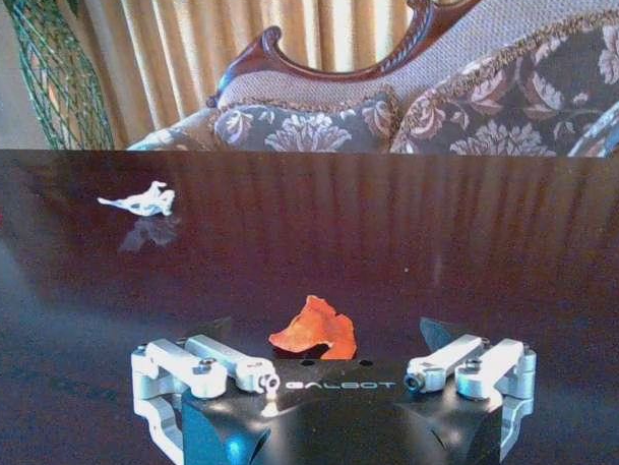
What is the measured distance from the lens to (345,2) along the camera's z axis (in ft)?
6.22

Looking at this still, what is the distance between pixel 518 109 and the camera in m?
1.19

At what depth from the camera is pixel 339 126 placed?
1.41m

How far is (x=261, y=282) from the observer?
0.29 meters

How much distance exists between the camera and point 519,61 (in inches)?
45.91

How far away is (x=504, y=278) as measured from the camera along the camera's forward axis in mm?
268

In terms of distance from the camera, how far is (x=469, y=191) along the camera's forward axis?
0.37 meters

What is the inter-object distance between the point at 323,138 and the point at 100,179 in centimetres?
100.1

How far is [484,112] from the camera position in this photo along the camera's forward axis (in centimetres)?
122.9

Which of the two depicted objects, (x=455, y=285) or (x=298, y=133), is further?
(x=298, y=133)

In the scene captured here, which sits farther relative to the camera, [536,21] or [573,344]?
[536,21]

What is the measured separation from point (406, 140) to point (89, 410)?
126.7cm

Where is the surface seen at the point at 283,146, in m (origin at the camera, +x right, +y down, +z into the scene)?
(-0.096, -0.316, 1.455)

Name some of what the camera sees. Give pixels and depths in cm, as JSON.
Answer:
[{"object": "orange scrap", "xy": [315, 327], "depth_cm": 22.1}]

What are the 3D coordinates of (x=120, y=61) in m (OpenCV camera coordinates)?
(-1.131, -1.023, 2.356)

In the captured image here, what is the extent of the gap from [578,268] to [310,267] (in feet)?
0.61

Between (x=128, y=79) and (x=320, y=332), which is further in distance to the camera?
(x=128, y=79)

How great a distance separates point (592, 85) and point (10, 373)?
1.40 metres
